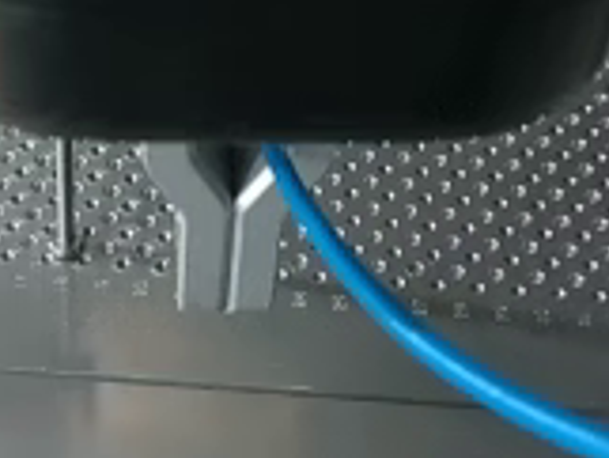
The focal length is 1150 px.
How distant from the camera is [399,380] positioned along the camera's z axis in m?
0.558

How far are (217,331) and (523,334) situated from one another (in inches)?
5.91

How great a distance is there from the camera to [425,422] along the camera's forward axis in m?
0.544

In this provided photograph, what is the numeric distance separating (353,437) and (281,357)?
0.169 ft

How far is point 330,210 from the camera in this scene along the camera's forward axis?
628 millimetres

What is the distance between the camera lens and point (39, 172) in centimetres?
61.4

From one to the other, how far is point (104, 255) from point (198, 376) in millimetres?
87

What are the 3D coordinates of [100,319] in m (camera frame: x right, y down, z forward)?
(-0.099, 0.045, 0.554)

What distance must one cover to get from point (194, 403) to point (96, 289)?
81 millimetres

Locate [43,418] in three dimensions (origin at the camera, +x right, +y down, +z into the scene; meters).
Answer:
(-0.118, 0.086, 0.513)

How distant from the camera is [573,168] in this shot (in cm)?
67.2

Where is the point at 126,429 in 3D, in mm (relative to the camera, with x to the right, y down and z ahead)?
(-80, 91, 516)

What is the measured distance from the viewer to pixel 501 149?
0.677m

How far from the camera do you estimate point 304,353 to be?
56.0 cm

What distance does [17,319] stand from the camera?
1.794 feet

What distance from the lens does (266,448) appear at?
0.522m
